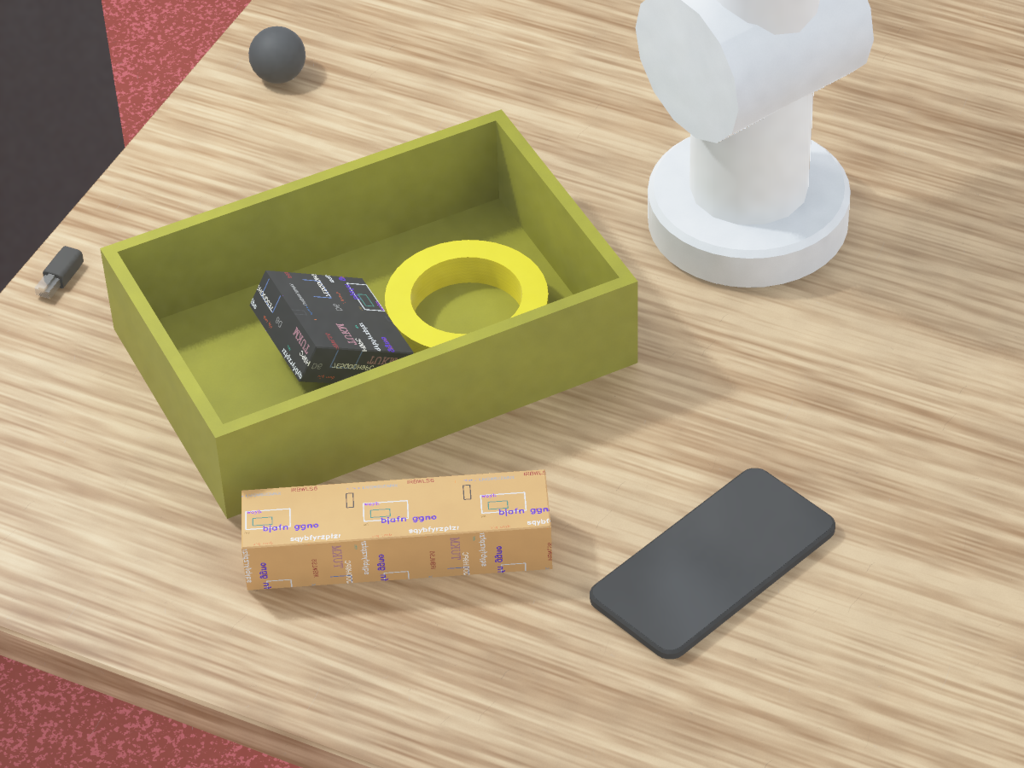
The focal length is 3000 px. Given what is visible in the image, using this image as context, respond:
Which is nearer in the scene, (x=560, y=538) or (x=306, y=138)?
(x=560, y=538)

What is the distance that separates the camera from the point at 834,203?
6.797 feet

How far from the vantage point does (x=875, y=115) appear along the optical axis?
2.19m

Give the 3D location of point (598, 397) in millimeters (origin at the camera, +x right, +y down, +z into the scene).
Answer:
(58, 9, 1995)

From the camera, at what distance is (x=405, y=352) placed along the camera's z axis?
1985mm

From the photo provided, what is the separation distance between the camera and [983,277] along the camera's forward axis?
206.5 cm

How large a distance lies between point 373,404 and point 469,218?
0.801ft

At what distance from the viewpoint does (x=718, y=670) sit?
182.6 cm

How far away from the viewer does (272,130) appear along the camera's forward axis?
2200mm

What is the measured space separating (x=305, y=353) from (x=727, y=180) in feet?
1.04

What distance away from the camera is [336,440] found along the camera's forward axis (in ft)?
6.32

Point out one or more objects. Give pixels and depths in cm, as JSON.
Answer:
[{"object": "phone", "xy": [712, 562], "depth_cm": 187.7}, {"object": "plug", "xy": [59, 271], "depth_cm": 207.9}]

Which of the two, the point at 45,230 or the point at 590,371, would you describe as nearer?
the point at 590,371

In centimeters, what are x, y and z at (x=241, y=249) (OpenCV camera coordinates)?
(-18.5, -9.2, 205.0)

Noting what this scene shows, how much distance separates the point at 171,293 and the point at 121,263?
0.07 m

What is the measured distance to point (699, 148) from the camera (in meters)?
2.04

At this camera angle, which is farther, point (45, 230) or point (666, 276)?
point (45, 230)

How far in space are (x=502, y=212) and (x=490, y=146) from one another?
5.3 cm
